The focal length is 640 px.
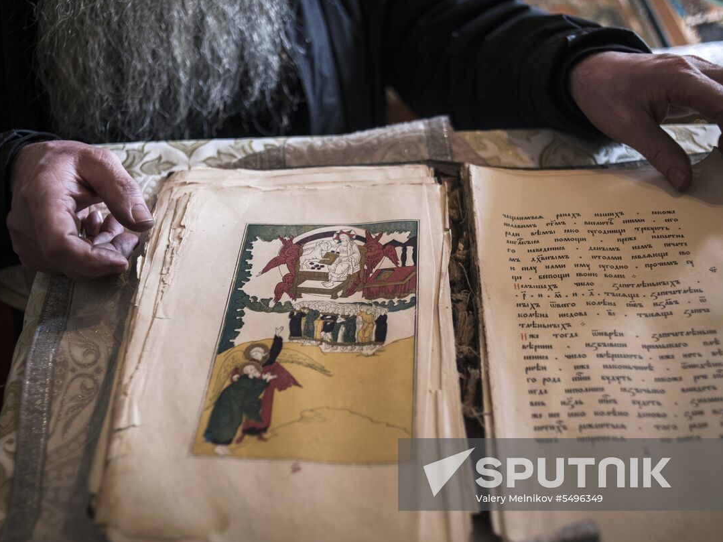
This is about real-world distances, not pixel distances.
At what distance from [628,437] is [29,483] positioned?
386mm

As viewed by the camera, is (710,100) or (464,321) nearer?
(464,321)

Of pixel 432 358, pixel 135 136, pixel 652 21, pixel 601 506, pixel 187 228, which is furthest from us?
pixel 652 21

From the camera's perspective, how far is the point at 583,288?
482 millimetres

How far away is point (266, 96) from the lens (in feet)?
3.14

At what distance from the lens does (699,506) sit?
0.36 m

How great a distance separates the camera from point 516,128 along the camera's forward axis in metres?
0.82

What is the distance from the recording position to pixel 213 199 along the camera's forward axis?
0.58 m

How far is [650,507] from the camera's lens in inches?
14.5

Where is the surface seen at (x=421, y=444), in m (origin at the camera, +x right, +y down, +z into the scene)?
(0.04, 0.11, 0.40)

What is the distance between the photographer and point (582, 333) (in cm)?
45

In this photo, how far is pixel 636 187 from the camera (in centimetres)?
57

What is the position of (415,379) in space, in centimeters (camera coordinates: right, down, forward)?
(4, 7, 43)

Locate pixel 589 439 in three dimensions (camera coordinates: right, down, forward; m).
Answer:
(0.14, 0.10, 0.40)

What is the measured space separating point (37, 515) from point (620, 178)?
53 centimetres

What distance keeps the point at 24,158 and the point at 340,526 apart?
488 millimetres

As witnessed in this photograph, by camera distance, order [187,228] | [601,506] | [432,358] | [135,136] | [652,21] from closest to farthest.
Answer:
1. [601,506]
2. [432,358]
3. [187,228]
4. [135,136]
5. [652,21]

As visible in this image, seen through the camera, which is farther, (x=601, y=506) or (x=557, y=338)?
(x=557, y=338)

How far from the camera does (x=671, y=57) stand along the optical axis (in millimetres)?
610

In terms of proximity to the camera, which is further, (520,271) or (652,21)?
(652,21)

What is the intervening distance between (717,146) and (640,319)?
237mm

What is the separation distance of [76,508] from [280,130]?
70 centimetres

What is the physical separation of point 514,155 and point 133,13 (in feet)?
1.64
